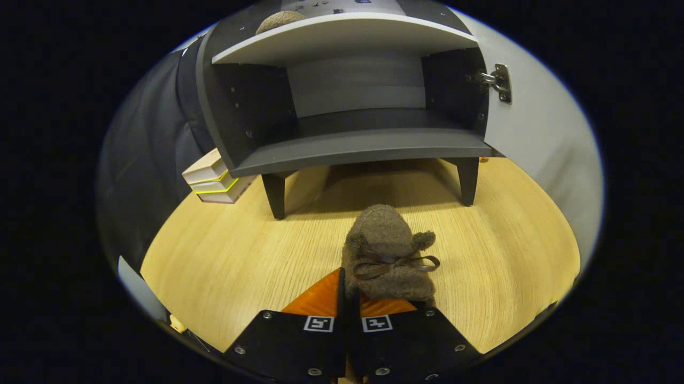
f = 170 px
Can you tell if the tabletop near <224, 256> is more than 10cm away from the camera? Return a boolean.

True

How much distance lies between the shoe cabinet near <352, 144> and the tabletop near <224, 256>, point to point? Round it.

28cm

Could you check if the shoe cabinet near <352, 144> is closer to the camera than 40cm? Return a boolean.

True

Please report the distance between the lens and the spot at <382, 78>. Round it.

30cm

Has the spot at <283, 133> got more than 49cm of space between it and the camera? Return a boolean.

False

is the spot at <249, 244> more distant from the lens than the spot at <253, 297>
Return a boolean.

True

Estimate depth: the spot at <242, 272>. Round it.

20cm

What's the z-distance of the spot at <441, 204> from the camera? Round it.

23cm

